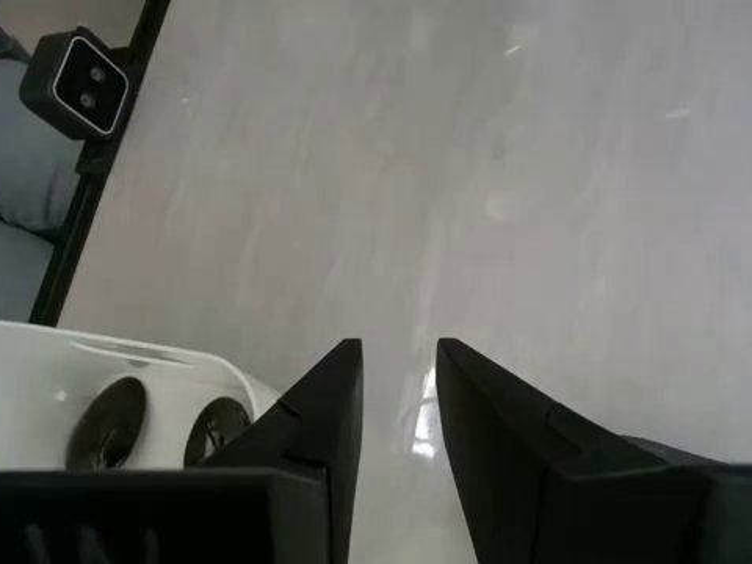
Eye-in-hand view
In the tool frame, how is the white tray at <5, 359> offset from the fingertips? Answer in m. 0.158 metres to the left; 0.047 metres down; 0.086 metres forward
